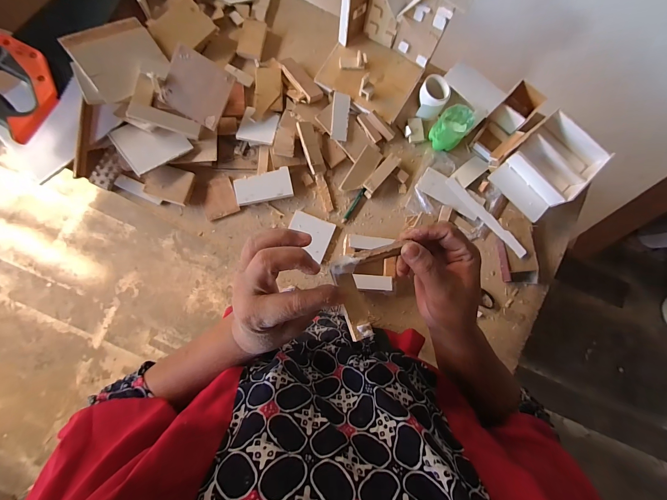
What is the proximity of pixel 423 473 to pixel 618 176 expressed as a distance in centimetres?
142.0

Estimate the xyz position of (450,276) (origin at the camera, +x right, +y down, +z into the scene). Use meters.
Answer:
(0.107, 0.024, 0.270)

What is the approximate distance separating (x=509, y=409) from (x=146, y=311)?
1.409 m

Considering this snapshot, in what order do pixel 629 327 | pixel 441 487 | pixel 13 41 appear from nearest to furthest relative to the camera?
pixel 441 487
pixel 13 41
pixel 629 327

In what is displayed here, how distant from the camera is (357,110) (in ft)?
1.910

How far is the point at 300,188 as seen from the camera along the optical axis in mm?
562

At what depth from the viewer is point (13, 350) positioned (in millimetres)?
1265

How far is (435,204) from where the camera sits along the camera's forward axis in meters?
0.574

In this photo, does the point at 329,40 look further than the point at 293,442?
Yes

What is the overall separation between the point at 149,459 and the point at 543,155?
2.329 ft

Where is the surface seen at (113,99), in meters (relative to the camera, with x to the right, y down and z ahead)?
(-0.372, -0.255, 0.500)

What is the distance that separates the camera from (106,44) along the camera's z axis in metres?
0.497

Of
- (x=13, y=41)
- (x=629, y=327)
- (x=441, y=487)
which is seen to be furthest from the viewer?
(x=629, y=327)

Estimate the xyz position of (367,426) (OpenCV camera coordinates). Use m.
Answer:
(0.030, 0.154, 0.258)

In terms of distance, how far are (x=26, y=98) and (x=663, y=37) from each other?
1.620m

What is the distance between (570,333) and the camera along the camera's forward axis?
4.466ft

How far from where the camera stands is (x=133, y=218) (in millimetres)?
1337

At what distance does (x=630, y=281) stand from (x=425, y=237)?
6.512 feet

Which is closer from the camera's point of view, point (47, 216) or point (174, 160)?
point (174, 160)

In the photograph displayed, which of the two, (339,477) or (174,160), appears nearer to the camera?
(339,477)

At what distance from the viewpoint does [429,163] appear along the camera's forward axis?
58.8cm

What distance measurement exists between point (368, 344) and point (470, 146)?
45.5cm

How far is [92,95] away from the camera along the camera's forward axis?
0.488 m
